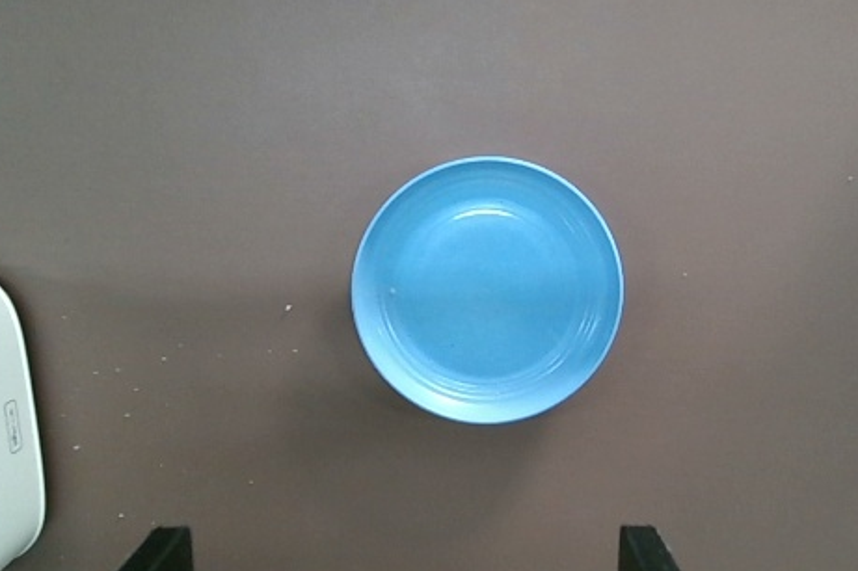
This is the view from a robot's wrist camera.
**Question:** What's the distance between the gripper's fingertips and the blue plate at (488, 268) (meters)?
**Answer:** From the end effector fingertips to the blue plate at (488, 268) it is 0.385 meters.

